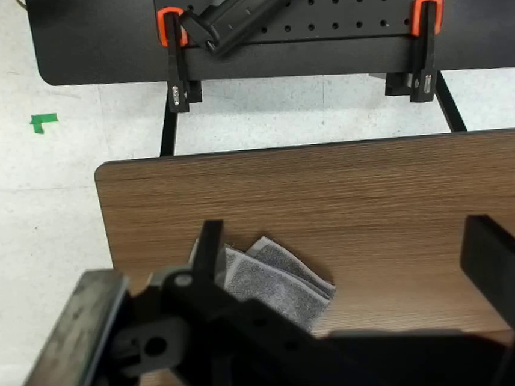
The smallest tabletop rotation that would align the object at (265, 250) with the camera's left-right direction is 30 degrees.
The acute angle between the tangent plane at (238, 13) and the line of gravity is 79 degrees.
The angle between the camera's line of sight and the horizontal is 71 degrees.
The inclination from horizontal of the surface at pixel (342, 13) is 0 degrees.
